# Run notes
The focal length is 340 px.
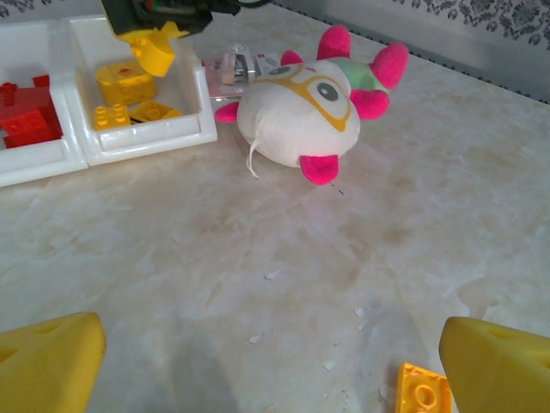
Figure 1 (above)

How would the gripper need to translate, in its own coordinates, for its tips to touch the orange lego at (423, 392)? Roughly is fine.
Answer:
About 97 millimeters right, 126 millimeters down and 72 millimeters forward.
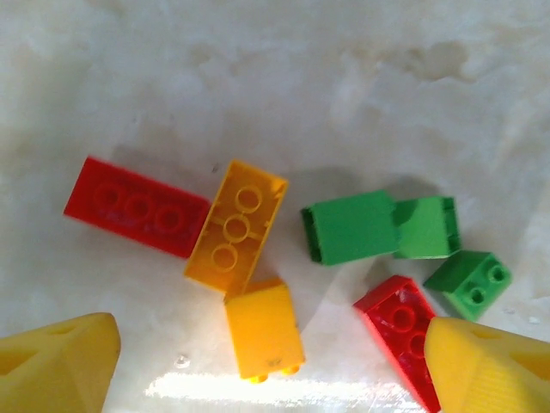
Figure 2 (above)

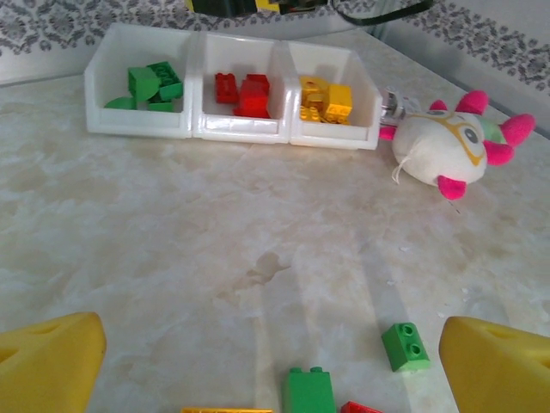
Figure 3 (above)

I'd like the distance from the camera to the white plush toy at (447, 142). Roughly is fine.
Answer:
About 402 millimeters from the camera.
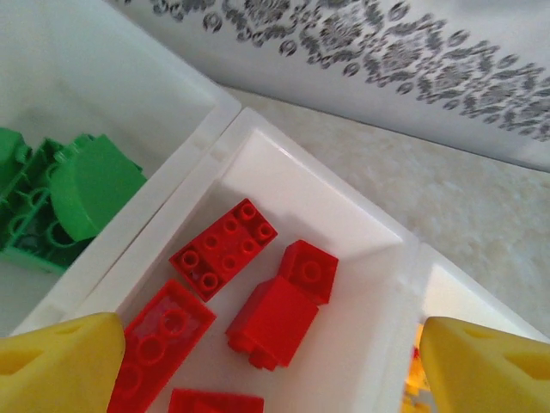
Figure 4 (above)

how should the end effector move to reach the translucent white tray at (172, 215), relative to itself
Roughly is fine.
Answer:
41 millimeters left, 9 millimeters up and 53 millimeters forward in the hand's frame.
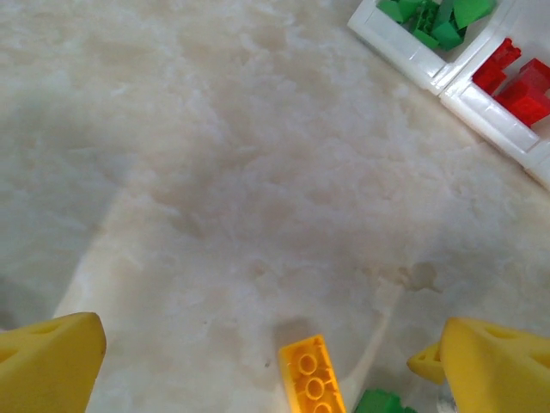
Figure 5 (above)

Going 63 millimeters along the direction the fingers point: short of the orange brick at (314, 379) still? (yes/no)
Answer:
yes
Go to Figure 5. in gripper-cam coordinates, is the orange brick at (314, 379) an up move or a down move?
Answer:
Down, toward the orange brick at (314, 379).
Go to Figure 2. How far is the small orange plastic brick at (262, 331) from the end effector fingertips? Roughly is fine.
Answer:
About 68 millimeters straight-line.
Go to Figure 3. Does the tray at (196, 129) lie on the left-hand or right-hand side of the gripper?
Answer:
I'd say left.
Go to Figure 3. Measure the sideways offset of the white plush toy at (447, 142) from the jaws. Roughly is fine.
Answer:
I'd say 210 millimeters right.
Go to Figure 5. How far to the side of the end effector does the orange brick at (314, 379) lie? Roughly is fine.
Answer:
29 millimeters right, roughly.
